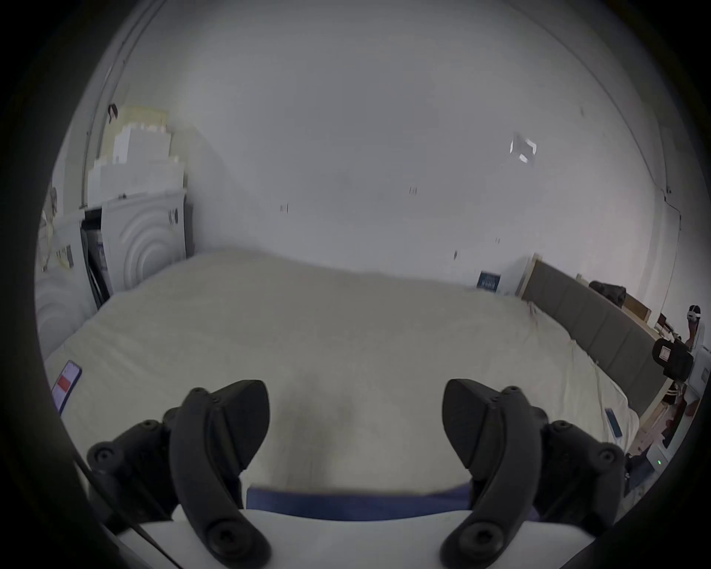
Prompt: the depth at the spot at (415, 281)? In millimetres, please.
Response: Maybe 1092 millimetres.

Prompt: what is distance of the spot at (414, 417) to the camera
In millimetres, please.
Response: It's roughly 367 millimetres from the lens.

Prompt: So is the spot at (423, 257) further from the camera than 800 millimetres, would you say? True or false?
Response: True.

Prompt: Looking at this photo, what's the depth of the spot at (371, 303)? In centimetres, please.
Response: About 77.6 centimetres.

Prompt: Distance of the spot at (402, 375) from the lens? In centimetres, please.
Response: I'd say 47.0 centimetres.

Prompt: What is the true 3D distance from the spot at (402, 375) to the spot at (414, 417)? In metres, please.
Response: ~0.116 metres

